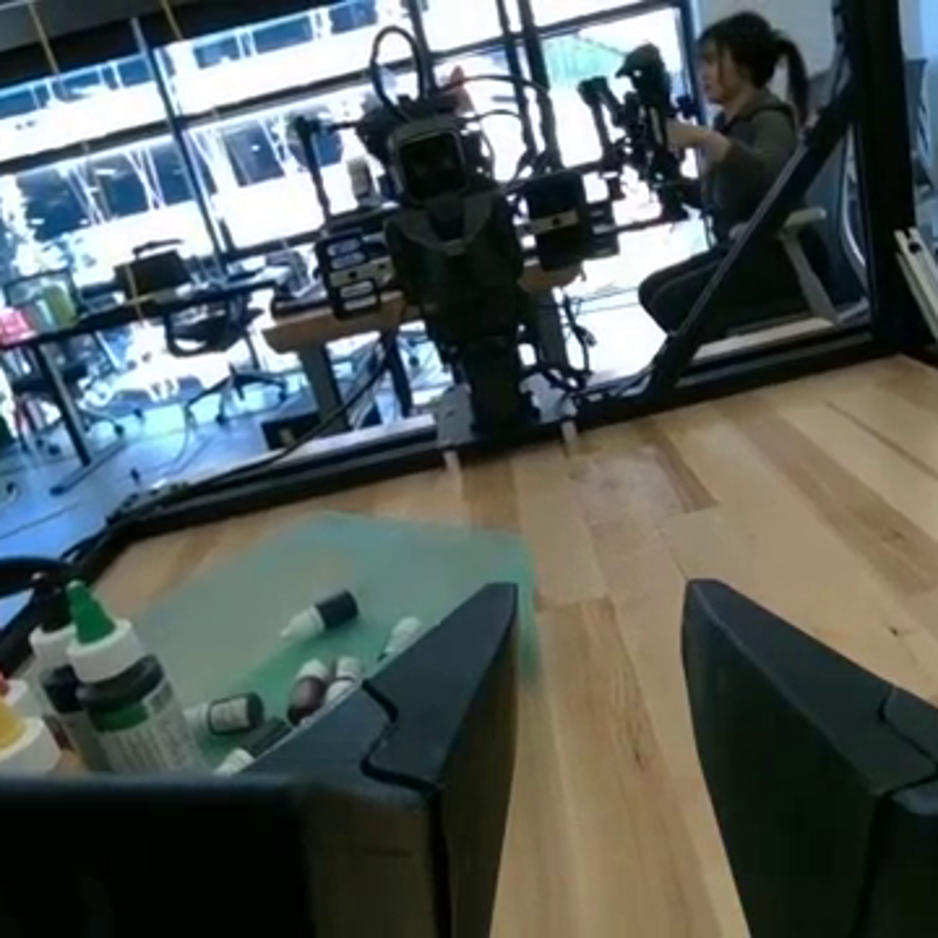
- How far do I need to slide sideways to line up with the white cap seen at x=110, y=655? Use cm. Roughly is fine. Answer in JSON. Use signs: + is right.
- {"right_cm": -18}
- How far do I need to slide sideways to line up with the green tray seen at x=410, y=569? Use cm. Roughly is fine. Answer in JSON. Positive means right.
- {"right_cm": -8}
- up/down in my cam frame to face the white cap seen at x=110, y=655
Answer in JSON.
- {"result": "down"}
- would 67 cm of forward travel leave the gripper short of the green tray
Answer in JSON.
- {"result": false}
